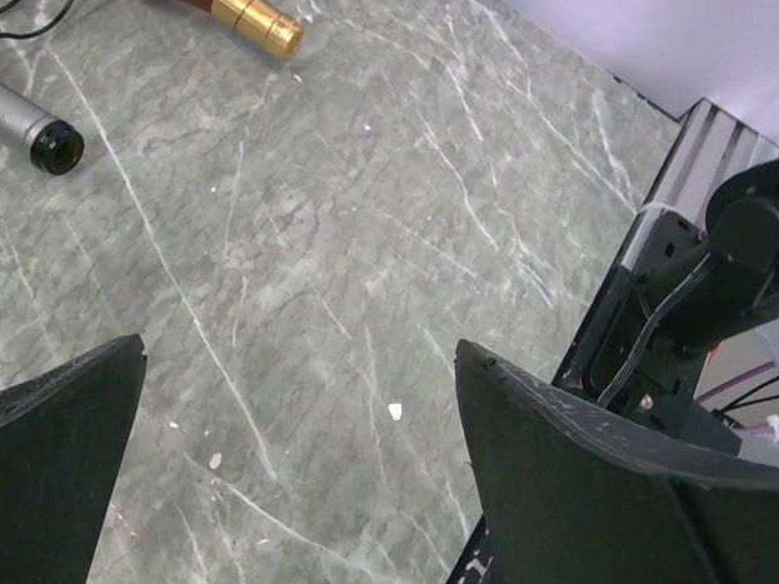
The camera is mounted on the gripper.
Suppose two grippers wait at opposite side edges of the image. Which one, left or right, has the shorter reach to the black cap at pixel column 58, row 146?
left
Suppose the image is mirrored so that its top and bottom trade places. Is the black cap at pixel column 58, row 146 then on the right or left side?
left
